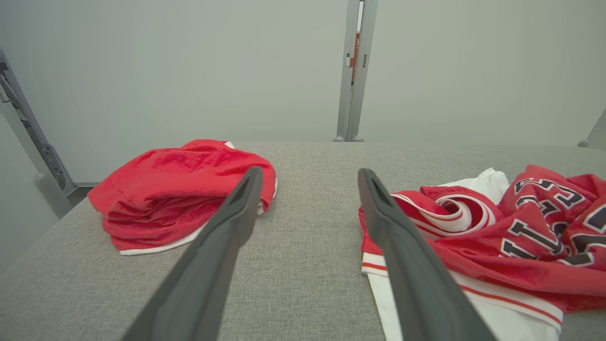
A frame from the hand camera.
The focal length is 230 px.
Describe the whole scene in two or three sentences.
Two dark gripper fingers reach over a grey, speckled surface with pale panels and metal posts behind it. A bundle of red fabric with some white edging lies on the left. On the right is a crumpled heap of red and white fabric with dark lettering outlined in white.
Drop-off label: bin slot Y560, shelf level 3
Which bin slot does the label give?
The label gives bin slot Y560.
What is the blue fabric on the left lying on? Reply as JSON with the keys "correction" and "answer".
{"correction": "The fabric on the left is red, not blue.", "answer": "It is lying on a grey, speckled surface."}
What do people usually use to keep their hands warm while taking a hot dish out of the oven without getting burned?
Oven mitts
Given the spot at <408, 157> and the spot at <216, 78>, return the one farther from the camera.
the spot at <216, 78>
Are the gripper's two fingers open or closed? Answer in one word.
Open
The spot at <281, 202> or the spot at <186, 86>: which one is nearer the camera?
the spot at <281, 202>
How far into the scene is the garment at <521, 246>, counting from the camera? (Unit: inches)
about 7.3 in
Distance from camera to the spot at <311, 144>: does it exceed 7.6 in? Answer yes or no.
yes
